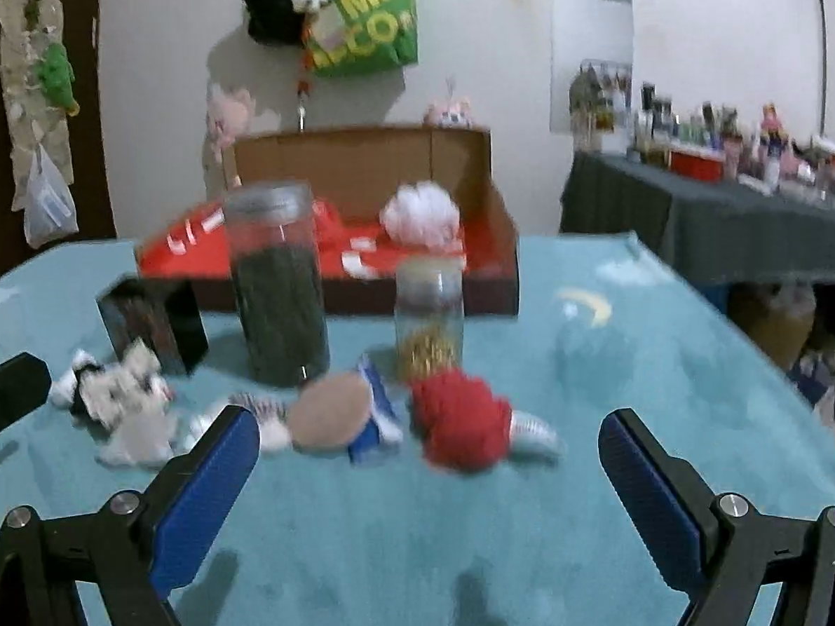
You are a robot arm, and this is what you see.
Input: Which is nearer in depth, the white pom-pom at <423, 215> or the black-and-white plush?
Output: black-and-white plush
Input: What does the white pom-pom at <423, 215> measure across? In inches, please.
Output: 4
Input: From the camera's point of view, is the cluttered side table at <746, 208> or the red pom-pom at <462, 418> farther away?
Output: cluttered side table
